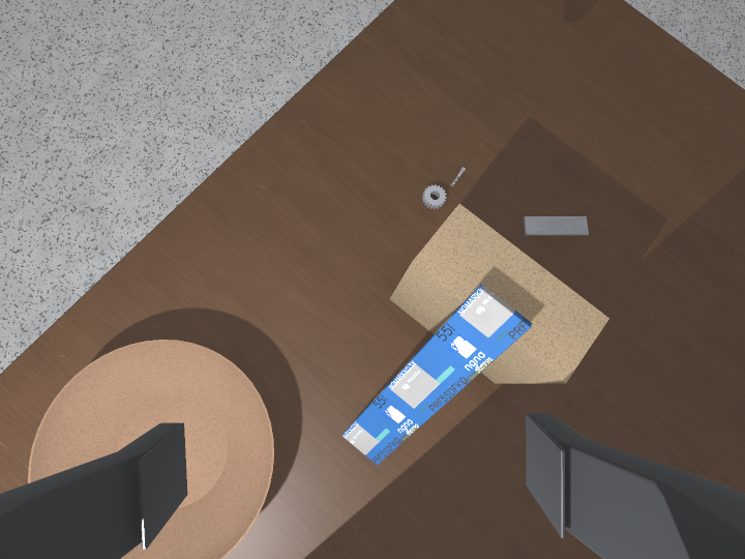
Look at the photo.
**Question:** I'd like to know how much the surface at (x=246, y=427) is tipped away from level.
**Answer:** 41°.

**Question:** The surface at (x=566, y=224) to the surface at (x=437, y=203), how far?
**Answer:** 143 mm.

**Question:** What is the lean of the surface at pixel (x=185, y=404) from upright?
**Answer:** 90°.

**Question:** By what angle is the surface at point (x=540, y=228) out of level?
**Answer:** 1°.

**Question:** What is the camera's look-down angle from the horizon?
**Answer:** 77°.

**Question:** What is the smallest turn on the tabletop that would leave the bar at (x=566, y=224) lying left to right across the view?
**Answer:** 1°.

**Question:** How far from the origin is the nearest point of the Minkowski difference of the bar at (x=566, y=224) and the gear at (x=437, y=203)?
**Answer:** 87 mm.

